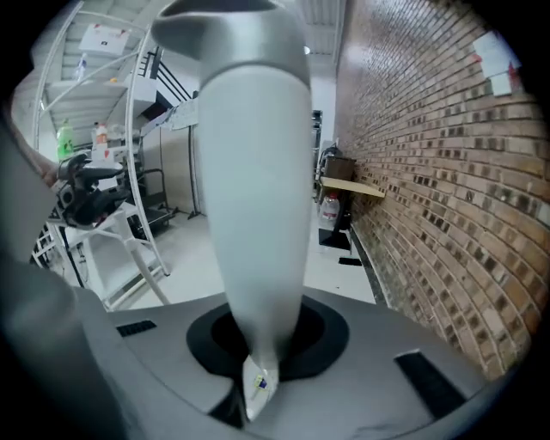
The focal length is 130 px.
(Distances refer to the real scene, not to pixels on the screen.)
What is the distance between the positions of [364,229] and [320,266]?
722 millimetres

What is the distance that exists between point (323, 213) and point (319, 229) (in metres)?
0.265

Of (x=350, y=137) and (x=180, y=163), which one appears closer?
(x=180, y=163)

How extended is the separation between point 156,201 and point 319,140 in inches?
233.06

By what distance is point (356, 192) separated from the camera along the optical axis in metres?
1.759

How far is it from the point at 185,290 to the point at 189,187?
1.608 m

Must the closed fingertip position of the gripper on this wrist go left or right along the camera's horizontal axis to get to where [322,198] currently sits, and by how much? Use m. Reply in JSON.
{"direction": "right", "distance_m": 0.883}

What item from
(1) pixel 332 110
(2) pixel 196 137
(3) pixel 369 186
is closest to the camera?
(3) pixel 369 186

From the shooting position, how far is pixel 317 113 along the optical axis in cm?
445.2

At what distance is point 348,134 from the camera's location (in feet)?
7.628

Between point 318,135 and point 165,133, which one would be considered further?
point 318,135

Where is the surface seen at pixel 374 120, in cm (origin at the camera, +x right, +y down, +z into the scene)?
(130.0, -123.0, 113.3)

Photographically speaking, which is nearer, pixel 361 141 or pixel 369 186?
pixel 369 186

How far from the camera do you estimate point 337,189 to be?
179.3 cm

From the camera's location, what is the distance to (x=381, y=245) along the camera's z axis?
0.916 m

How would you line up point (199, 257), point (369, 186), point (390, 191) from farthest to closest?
point (369, 186)
point (199, 257)
point (390, 191)

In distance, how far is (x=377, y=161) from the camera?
1.129 meters

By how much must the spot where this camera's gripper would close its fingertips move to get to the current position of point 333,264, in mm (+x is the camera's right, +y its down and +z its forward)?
(627, 407, 1075)

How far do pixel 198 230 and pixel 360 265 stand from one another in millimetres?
1991

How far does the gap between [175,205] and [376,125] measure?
3.367 meters

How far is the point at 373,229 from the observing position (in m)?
1.123

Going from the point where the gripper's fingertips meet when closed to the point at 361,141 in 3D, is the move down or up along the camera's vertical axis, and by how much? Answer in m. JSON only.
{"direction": "up", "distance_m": 1.261}

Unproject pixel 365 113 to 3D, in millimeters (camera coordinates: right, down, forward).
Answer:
(1424, -1585, 1358)

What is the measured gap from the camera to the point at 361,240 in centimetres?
135.1

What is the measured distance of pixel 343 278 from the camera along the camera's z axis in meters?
1.011

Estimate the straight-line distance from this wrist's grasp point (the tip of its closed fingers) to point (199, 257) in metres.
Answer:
1.307

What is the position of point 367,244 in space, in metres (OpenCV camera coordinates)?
(1.034, 0.281, 1.186)
